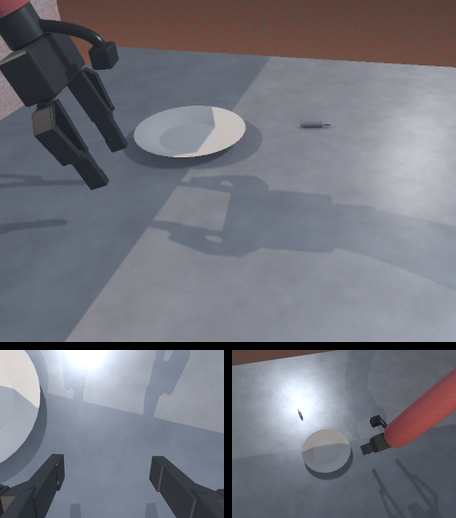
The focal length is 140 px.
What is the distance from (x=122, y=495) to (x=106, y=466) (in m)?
0.040

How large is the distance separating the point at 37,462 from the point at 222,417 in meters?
0.237

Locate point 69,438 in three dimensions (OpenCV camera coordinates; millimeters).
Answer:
(-53, 6, 175)

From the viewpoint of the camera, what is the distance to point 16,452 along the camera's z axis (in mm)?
168

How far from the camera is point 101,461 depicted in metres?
0.176

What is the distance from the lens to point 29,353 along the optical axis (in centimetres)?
18.2

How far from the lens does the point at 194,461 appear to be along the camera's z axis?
185 mm

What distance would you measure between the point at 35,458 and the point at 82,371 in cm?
12.5

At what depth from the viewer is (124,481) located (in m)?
0.175

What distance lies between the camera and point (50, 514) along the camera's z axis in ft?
0.539

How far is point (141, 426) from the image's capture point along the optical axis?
0.184 m

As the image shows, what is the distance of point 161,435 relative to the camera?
18.5cm

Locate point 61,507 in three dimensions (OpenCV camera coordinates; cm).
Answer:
(-6.1, 8.8, 16.6)

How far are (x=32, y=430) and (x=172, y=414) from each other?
177 mm

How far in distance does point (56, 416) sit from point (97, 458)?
0.074 metres

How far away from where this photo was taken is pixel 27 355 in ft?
0.534

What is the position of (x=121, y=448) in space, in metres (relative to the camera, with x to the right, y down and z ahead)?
(0.011, 0.018, 0.179)
